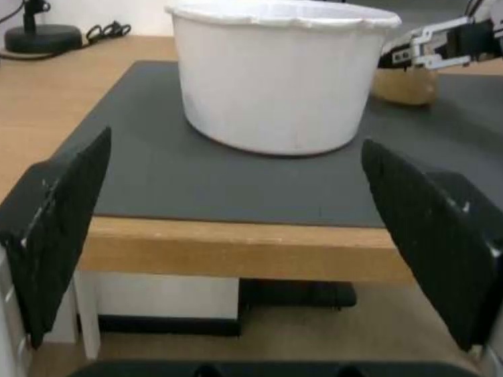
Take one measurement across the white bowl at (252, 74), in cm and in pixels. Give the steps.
True size ≈ 18.3 cm
Endpoints: (179, 71), (371, 81)
Size in the image = √((371 - 179)² + (81 - 71)²) = 192 px
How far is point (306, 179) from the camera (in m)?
0.283
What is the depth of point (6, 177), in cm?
27.5
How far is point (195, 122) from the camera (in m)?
0.327
